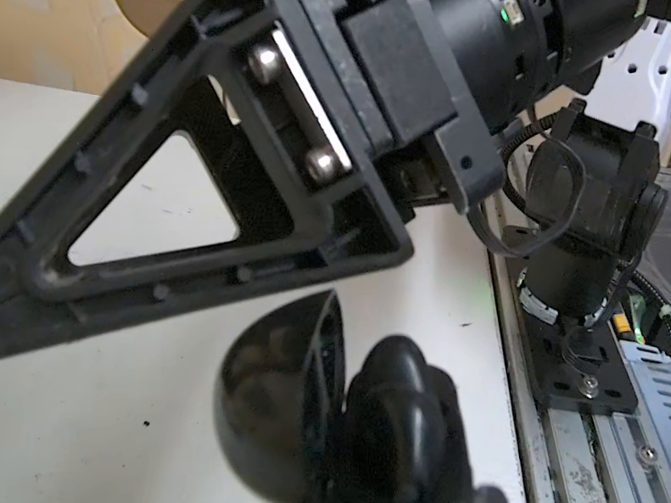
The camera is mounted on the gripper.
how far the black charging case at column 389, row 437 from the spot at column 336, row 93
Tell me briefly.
I get 5.8 cm.
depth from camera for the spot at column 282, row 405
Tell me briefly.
Estimated at 8.6 cm.
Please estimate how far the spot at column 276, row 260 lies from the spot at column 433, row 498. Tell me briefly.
I get 5.2 cm.
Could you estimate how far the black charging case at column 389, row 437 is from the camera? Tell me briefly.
The black charging case at column 389, row 437 sits about 8.4 cm away.
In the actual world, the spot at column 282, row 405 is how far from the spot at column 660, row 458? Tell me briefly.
I get 34.2 cm.
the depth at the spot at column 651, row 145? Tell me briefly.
Roughly 32.0 cm.
